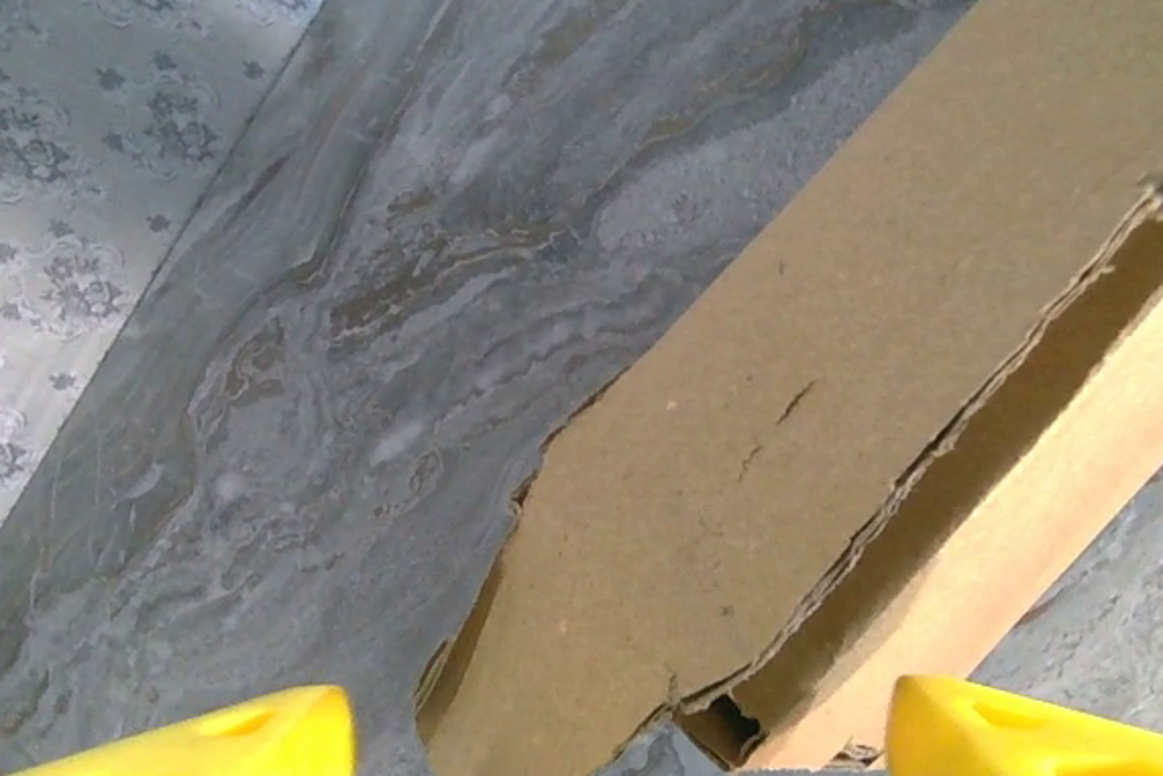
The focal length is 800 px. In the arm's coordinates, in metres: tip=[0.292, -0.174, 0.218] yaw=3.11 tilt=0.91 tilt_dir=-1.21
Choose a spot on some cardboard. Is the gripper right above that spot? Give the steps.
Cardboard: at (823, 495)
Spot straight below the gripper: (615, 727)
Offset right in the picture ≈ 0.027 m
Offset up in the picture ≈ 0.023 m
Picture right, in the arm's axes = (cos(yaw), sin(yaw)) = (cos(3.11), sin(3.11)) = (-1.000, 0.032)
Picture up, in the arm's axes = (-sin(yaw), cos(yaw)) = (-0.032, -1.000)
Move = offset right × picture right + offset up × picture up = 0.027 × (-1.000, 0.032) + 0.023 × (-0.032, -1.000) = (-0.028, -0.022) m
New position = tip + move = (0.292, -0.174) + (-0.028, -0.022) = (0.264, -0.196) m
Length of the move = √((-0.028)² + (-0.022)²) = 0.036 m
Lined up (within 0.02 m)? 0.036 ≥ 0.02, so no
